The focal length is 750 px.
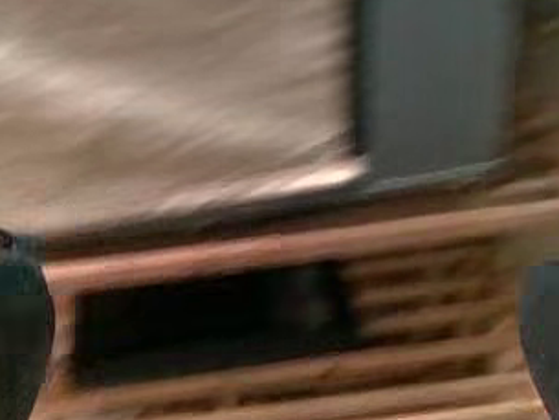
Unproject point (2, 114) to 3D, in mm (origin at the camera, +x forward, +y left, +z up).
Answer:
(409, 156, 54)

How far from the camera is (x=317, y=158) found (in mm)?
474

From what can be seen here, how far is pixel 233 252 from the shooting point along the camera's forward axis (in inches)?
18.84

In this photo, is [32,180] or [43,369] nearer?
[43,369]

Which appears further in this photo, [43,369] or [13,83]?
[13,83]

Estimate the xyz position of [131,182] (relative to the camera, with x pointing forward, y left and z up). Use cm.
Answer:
(44.7, 9.0, 1.6)

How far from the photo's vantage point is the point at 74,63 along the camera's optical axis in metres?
0.402

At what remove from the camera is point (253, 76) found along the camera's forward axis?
433 mm

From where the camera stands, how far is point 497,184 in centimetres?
52.5

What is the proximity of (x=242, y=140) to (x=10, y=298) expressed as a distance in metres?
0.372

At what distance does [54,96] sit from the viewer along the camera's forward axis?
410mm

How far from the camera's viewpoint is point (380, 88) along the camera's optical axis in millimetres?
463

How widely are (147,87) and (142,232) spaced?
0.326 feet

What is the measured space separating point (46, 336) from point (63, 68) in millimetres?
330

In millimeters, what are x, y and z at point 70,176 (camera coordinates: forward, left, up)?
(437, 125, 19)

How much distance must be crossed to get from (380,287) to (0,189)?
46.3cm

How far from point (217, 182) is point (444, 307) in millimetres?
392

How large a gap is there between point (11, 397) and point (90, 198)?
372 mm

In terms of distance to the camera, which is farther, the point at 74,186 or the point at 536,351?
the point at 74,186

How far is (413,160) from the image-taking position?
0.503m

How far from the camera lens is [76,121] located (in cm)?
42.0
